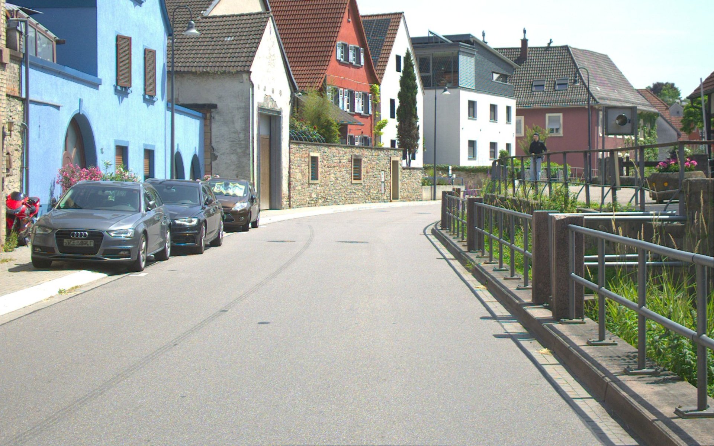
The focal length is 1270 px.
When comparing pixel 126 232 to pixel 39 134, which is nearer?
pixel 126 232

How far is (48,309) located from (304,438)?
26.0ft

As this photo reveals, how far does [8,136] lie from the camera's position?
952 inches

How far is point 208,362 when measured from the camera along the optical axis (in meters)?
11.2

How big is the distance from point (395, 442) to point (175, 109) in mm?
35219

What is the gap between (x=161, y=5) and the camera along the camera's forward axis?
40324mm

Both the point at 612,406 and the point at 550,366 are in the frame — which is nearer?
the point at 612,406

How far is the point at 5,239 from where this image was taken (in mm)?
24286

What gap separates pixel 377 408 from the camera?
30.1 feet

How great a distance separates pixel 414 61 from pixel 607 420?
69.8 meters

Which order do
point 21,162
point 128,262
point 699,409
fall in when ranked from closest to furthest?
point 699,409 < point 128,262 < point 21,162

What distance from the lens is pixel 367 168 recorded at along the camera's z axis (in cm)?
6457

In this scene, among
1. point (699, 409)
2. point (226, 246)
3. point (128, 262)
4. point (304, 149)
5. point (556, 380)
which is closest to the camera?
point (699, 409)

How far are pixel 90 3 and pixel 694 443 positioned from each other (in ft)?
94.0

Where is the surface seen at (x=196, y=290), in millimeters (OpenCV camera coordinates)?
(-2221, 1005, 17919)

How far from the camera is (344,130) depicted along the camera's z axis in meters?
61.5

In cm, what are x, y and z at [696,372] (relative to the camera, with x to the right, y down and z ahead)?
(250, 112, 932)

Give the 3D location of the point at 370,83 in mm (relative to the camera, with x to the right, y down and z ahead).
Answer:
(884, -7486, 71215)

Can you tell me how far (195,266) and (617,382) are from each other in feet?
44.4

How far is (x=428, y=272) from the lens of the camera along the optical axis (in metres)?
21.8

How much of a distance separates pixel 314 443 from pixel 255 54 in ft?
142

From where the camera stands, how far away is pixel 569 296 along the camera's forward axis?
1332cm

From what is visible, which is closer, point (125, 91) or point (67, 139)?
point (67, 139)
